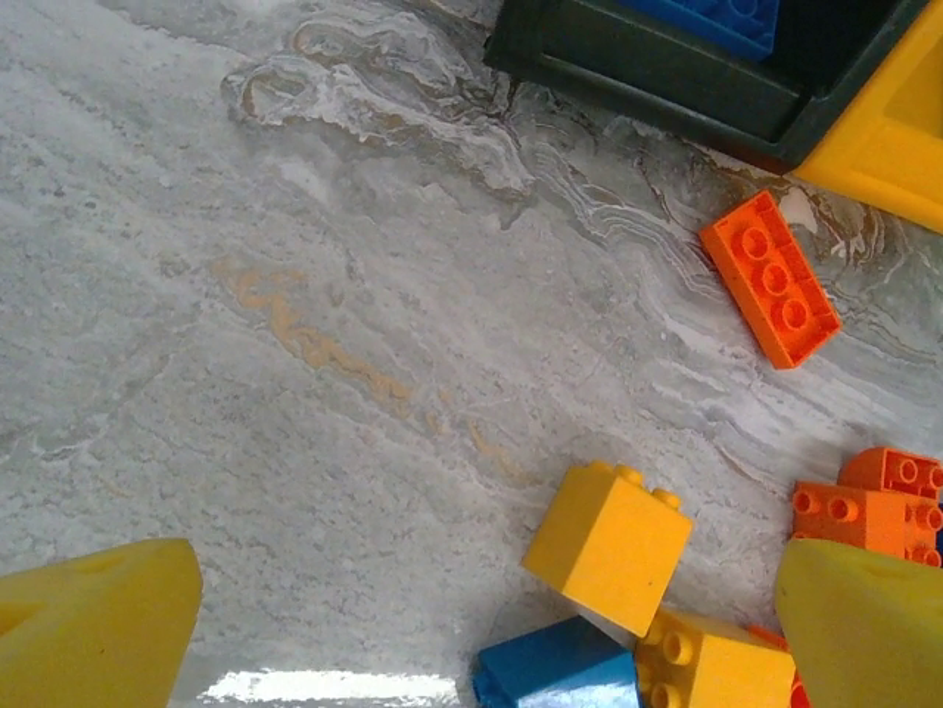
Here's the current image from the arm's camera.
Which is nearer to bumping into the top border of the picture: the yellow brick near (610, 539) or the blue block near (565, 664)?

The yellow brick

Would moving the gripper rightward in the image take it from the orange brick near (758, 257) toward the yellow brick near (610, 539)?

No

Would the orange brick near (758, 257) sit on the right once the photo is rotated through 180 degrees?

No

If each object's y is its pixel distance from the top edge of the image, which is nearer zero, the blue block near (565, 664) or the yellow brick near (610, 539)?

The yellow brick

